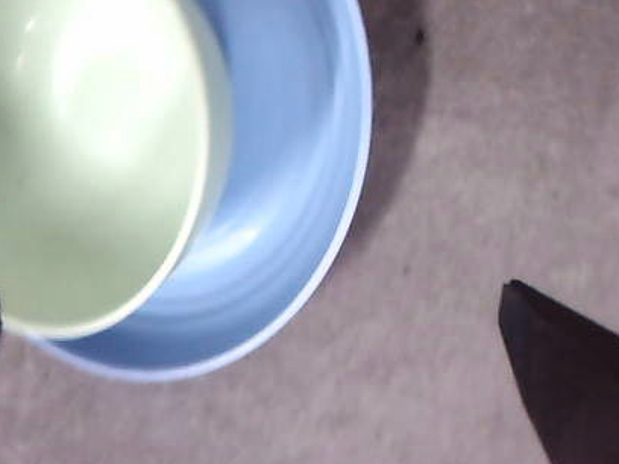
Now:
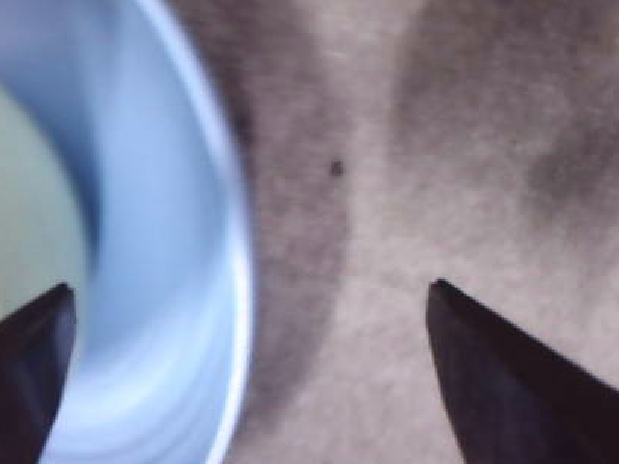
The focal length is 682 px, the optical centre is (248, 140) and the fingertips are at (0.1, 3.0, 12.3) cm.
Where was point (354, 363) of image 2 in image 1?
[430, 183]
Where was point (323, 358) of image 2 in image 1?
[406, 183]
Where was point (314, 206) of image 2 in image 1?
[402, 67]
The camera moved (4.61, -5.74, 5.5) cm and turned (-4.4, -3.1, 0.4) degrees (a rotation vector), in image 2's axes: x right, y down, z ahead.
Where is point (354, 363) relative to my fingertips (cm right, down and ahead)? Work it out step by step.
Same point in image 1: (430, 183)
Lens distortion: small
Corrected for the turn = (430, 183) rotated by (4.4, 3.1, -0.4) degrees = (470, 129)
Shift in y = 129 - 363 = -234 px
Pixels from centre = 129 - 140 = -11 px
Depth = (focal length * move down - pixels from centre * move ahead) / shift = (682 * (-5.74) - (-11) * 5.5) / (-234) = (-3914.68 - (-60.5)) / (-234) = -3854.18 / (-234) = 16.5 cm
Right of the camera = (x - centre x) * depth / focal length = (354 - 248) * 16.5 / 682 = 2.6 cm
Down from the camera = (y - centre y) * depth / focal length = (363 - 140) * 16.5 / 682 = 5.4 cm
Offset = (right, down, depth) - fingertips = (2.6, 5.4, 16.5) - (0.1, 3.0, 12.3) = (2.5, 2.4, 4.2) cm
Between the fingers? no
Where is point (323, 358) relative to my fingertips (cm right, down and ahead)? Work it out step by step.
Same point in image 1: (406, 183)
Lens distortion: small
Corrected for the turn = (406, 183) rotated by (4.4, 3.1, -0.4) degrees = (445, 130)
Shift in y = 130 - 358 = -228 px
Pixels from centre = 130 - 140 = -10 px
Depth = (focal length * move down - pixels from centre * move ahead) / shift = (682 * (-5.74) - (-10) * 5.5) / (-228) = (-3914.68 - (-55)) / (-228) = -3859.68 / (-228) = 16.9 cm
Right of the camera = (x - centre x) * depth / focal length = (323 - 248) * 16.9 / 682 = 1.9 cm
Down from the camera = (y - centre y) * depth / focal length = (358 - 140) * 16.9 / 682 = 5.4 cm
Offset = (right, down, depth) - fingertips = (1.9, 5.4, 16.9) - (0.1, 3.0, 12.3) = (1.8, 2.4, 4.6) cm
Between the fingers? no
